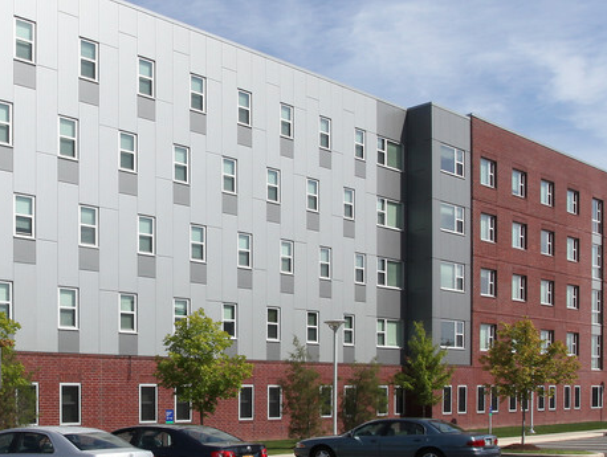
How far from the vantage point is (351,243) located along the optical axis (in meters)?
48.7

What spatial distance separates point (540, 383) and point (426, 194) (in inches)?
508

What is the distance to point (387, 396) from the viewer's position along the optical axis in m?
49.3

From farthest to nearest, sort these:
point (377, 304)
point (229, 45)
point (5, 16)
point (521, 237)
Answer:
1. point (521, 237)
2. point (377, 304)
3. point (229, 45)
4. point (5, 16)

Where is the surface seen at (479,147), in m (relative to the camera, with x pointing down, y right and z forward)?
(-4.18, 8.92, 56.06)

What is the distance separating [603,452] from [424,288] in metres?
14.0

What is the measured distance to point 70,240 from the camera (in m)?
34.7

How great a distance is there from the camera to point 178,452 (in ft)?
68.5

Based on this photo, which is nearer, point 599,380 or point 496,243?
point 496,243

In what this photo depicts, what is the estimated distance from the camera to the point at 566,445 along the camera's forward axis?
44.5 m

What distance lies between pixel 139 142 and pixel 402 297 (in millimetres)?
19117

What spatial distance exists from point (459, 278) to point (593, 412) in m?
19.9

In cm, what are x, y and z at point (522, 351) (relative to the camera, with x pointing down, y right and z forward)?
(462, 821, 4192)

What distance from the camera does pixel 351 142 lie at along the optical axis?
4904cm

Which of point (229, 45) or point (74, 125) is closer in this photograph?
point (74, 125)

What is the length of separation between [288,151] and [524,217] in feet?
66.8

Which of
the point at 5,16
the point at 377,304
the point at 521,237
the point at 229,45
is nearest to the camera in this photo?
the point at 5,16

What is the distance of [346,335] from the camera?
4807cm

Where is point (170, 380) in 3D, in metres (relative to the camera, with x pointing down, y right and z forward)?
(4.77, -4.19, 33.73)

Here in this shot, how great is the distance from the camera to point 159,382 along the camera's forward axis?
118 ft

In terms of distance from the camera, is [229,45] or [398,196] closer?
[229,45]

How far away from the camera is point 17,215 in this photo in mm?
33165

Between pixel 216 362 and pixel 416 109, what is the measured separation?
23.4 meters
